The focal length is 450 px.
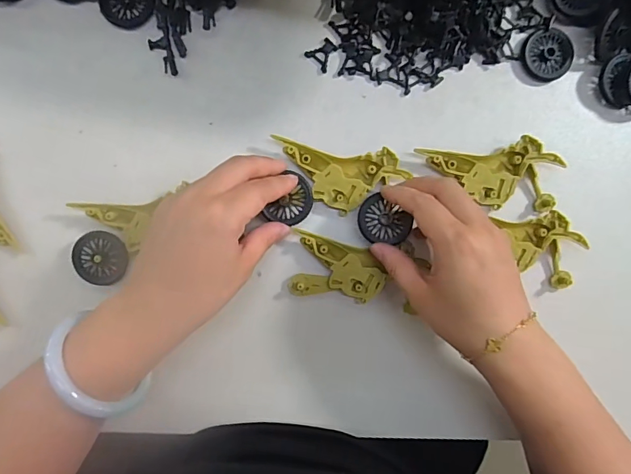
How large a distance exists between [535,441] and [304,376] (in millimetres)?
156

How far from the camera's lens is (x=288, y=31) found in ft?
1.07

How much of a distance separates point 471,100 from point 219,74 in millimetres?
187

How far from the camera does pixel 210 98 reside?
32.5cm

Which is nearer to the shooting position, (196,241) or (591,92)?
(196,241)

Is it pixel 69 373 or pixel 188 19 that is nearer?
pixel 69 373

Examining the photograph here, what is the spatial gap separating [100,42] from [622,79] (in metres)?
0.38

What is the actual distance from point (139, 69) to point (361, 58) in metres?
0.16

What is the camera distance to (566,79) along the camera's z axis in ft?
1.11

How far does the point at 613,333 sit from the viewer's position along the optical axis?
0.37 metres

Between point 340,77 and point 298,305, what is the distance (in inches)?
6.69

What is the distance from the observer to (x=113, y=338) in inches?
9.93

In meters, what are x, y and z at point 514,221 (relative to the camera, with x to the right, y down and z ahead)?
(0.148, -0.012, 0.333)

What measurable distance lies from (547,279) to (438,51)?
7.39 inches

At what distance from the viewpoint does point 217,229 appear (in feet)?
0.81

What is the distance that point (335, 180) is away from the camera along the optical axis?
1.055 ft

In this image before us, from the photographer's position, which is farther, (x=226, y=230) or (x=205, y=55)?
(x=205, y=55)

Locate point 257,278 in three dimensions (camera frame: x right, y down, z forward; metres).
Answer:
(-0.043, 0.031, 0.329)

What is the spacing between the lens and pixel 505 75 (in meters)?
0.34

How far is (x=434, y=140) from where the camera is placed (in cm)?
33.4

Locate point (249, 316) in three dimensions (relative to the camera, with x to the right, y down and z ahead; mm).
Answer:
(-48, 57, 326)
